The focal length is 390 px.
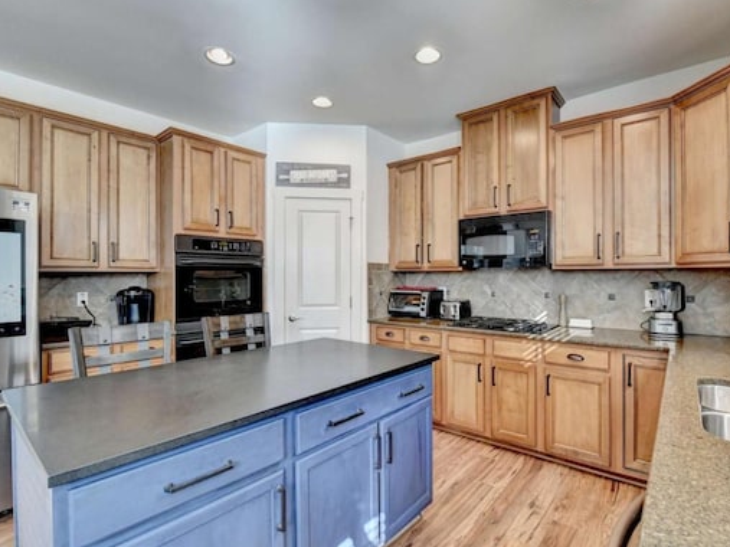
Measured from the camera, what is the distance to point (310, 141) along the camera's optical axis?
12.4 feet

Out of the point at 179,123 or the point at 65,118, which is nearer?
the point at 65,118

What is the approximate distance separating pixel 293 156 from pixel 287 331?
5.40 feet

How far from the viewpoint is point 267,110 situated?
346 cm

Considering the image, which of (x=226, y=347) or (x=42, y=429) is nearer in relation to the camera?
(x=42, y=429)

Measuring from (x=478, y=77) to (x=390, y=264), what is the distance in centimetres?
190

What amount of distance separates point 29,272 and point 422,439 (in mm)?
2425

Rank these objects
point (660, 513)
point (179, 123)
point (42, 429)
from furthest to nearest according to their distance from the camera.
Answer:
point (179, 123)
point (42, 429)
point (660, 513)

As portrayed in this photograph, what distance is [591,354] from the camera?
247 cm

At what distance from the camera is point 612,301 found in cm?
291

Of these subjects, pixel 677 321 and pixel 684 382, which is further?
pixel 677 321

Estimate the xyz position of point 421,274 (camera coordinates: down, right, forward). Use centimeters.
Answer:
(1, 62, 420)

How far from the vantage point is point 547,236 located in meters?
2.88

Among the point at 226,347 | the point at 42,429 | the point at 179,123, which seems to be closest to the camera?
the point at 42,429

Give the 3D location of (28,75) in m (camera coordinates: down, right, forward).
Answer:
(-1.40, -2.37, 2.96)

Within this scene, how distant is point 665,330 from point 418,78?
2.47 meters

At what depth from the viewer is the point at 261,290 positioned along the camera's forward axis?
143 inches

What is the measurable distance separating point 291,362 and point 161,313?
77.1 inches

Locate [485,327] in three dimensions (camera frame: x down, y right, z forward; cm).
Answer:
(44, 99, 309)

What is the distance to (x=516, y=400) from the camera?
2829 mm

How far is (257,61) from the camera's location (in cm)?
267

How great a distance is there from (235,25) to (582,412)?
3213mm

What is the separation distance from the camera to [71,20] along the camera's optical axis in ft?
7.58
